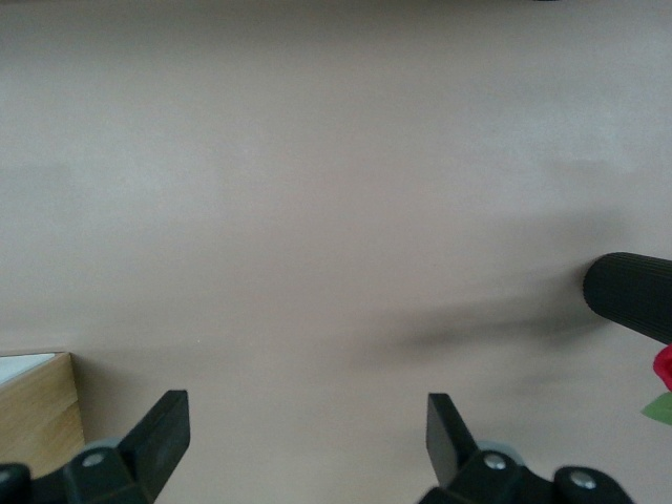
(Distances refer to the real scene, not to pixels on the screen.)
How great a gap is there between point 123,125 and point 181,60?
0.392ft

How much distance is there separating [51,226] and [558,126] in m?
0.720

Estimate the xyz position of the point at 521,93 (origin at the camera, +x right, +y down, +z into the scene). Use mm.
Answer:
(246, -215, 542)

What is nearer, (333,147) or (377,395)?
(333,147)

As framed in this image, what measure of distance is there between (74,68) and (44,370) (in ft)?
1.349

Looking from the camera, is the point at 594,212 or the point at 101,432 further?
the point at 101,432

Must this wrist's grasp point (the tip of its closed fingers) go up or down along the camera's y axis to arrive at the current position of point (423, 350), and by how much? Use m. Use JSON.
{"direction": "down", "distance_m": 0.080}

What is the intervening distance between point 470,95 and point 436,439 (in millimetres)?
514

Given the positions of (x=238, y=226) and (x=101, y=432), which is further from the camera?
(x=101, y=432)

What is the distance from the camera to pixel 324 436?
23.93 inches

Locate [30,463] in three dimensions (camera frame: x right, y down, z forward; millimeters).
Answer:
(-387, 264, 508)

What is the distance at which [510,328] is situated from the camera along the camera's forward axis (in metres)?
0.583

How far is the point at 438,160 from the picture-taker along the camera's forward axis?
1.821 ft

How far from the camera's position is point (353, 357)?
0.592 meters

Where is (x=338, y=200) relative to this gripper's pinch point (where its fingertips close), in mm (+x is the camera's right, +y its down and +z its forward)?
(11, -134, 400)

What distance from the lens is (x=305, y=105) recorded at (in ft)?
1.799

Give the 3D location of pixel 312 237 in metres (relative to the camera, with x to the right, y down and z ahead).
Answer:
(-0.037, -0.022, 0.571)

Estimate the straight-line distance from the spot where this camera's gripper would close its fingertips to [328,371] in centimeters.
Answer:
44.5

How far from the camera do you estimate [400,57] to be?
1.768 feet

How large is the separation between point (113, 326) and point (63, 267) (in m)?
0.110

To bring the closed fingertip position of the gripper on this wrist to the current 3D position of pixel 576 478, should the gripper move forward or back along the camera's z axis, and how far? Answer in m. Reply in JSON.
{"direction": "back", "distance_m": 0.066}

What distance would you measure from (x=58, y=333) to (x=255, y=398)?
30.6 cm

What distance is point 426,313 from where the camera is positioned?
1.908 feet

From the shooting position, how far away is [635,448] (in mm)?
603

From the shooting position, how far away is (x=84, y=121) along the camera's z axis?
0.555 metres
